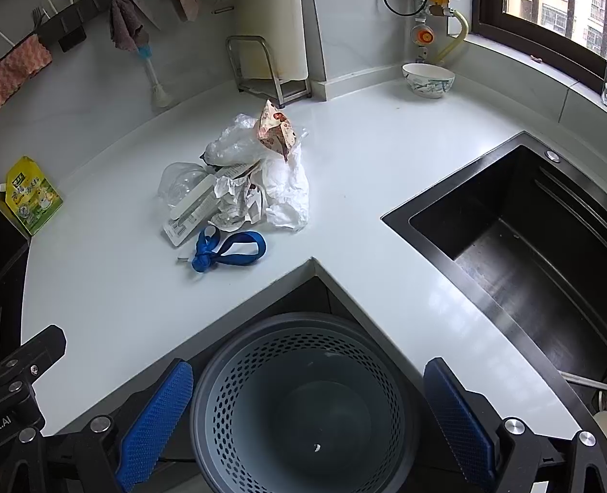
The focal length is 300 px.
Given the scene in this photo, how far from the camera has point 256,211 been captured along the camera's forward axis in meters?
0.356

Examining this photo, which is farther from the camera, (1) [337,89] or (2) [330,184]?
(1) [337,89]

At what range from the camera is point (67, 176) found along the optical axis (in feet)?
1.807

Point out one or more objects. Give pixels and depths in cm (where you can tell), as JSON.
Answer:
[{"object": "yellow-green refill pouch", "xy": [32, 197]}, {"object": "black sink", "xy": [548, 258], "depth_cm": 47.0}, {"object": "clear plastic cup", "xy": [182, 180]}, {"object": "grey perforated waste basket", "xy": [302, 421], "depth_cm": 47.2}, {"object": "blue knotted lanyard", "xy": [227, 250], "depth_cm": 34.7}, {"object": "white table", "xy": [114, 277], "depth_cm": 35.7}]

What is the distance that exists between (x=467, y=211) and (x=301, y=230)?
28.7cm

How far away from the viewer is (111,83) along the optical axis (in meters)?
0.504

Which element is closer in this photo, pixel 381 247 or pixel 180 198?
pixel 381 247

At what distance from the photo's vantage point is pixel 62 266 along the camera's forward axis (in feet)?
1.319

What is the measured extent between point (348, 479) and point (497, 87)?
82.8cm

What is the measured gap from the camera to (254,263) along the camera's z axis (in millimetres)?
329

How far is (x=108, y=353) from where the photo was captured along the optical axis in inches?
11.10

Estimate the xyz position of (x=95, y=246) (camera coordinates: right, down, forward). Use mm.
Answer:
(-350, -13, 411)

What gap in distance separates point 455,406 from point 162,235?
405mm

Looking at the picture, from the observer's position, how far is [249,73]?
2.030 ft

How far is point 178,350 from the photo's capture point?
0.926ft

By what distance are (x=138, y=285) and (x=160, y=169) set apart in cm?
27.1

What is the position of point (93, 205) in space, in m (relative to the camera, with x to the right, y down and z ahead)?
(-0.431, -0.101, 0.498)
